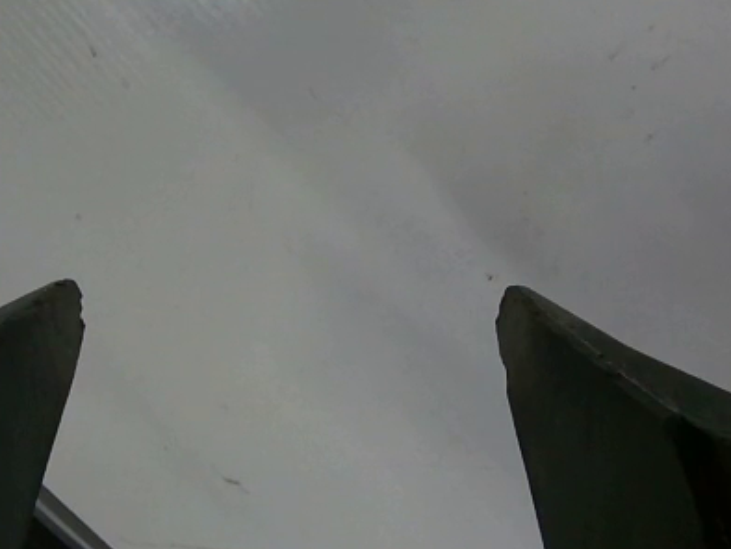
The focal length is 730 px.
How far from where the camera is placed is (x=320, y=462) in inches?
12.56

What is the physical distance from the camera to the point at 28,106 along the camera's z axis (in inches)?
10.48

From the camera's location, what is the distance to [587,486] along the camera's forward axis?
0.106 metres

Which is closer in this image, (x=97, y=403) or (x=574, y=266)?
(x=574, y=266)

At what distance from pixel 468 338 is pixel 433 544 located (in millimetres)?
106

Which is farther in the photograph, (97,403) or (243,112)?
(97,403)

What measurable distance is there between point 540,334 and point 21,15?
0.224m

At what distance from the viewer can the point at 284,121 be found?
0.820ft

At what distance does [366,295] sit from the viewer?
0.276 metres

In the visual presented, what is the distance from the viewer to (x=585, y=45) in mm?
220

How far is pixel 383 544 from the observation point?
334 mm

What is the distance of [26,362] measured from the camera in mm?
120

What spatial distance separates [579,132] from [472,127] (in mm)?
34

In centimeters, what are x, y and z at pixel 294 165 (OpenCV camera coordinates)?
(-2.6, -3.9, 25.7)

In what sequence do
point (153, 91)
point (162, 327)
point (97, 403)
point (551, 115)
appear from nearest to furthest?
1. point (551, 115)
2. point (153, 91)
3. point (162, 327)
4. point (97, 403)

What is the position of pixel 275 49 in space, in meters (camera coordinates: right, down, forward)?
(-0.030, -0.076, 0.238)

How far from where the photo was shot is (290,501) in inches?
13.11

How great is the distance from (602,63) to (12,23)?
20.6 cm

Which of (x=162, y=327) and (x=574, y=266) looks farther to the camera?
(x=162, y=327)

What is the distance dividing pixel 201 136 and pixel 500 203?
108 mm

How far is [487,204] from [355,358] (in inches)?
3.26

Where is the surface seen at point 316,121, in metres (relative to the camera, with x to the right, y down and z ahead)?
(-0.017, -0.053, 0.248)

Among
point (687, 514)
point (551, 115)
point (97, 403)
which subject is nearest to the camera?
point (687, 514)
